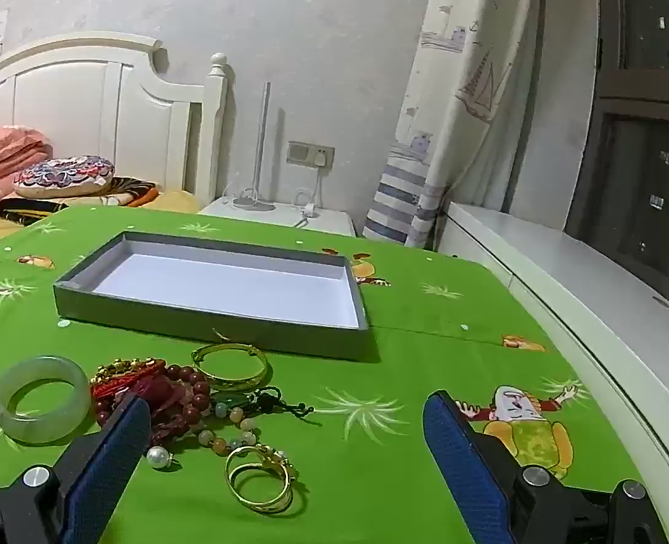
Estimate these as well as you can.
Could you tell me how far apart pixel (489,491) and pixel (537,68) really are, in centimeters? 108.5 centimeters
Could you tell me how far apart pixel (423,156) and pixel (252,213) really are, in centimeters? 57.4 centimeters
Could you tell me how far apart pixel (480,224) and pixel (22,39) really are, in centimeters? 202.0 centimeters
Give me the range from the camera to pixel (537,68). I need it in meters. 0.810 meters
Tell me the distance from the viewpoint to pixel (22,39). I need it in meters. 1.072 meters
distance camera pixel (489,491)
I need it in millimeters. 69 millimeters
